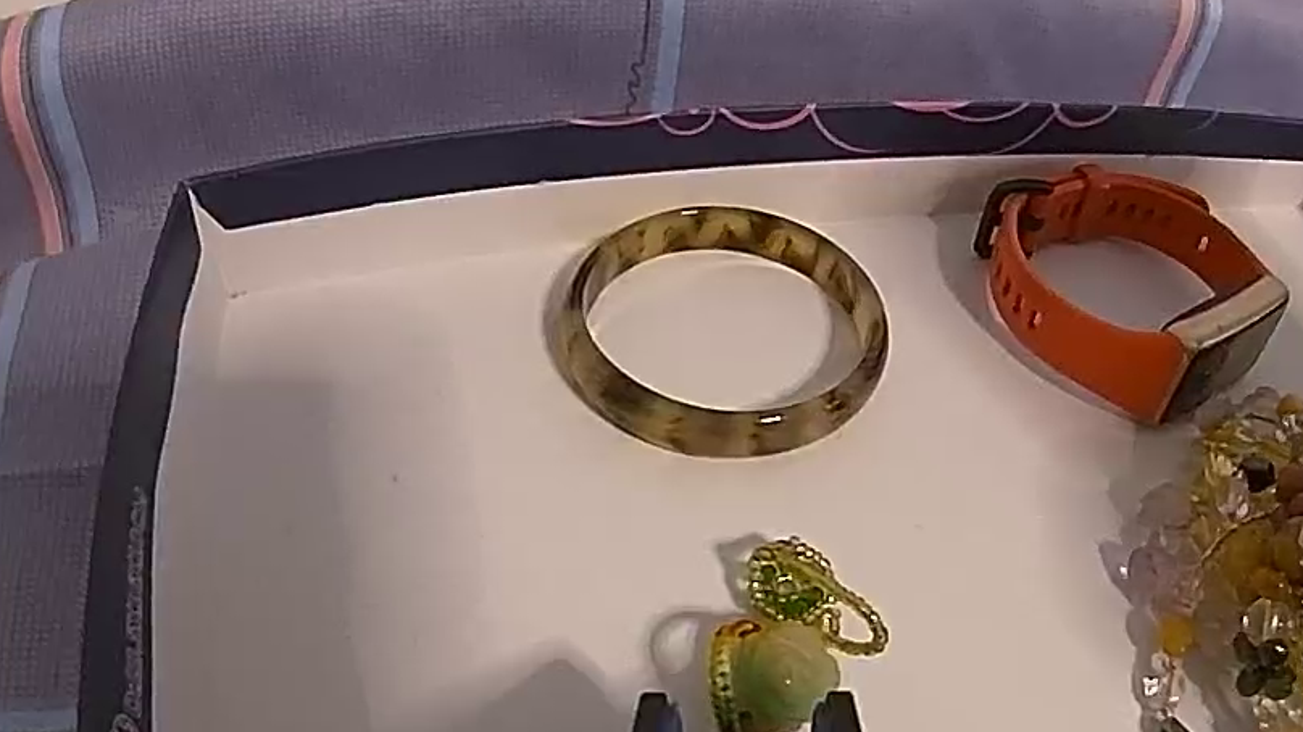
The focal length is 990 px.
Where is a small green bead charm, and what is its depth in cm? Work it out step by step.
Location: (782, 666)
Opposite edges: (730, 687), (838, 667)
Size in the image = sqrt((838 - 730)**2 + (687 - 667)**2) = 110 px
Actual size ~ 1.6 cm
Distance = focal length * actual size / size in the image = 990 * 1.6 / 110 = 14.4 cm
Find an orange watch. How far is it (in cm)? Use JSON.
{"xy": [1158, 374], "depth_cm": 18.0}
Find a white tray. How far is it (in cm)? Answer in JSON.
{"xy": [424, 586], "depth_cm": 15.2}
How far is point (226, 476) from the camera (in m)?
0.16
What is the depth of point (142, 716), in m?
0.11
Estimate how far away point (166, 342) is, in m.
0.15
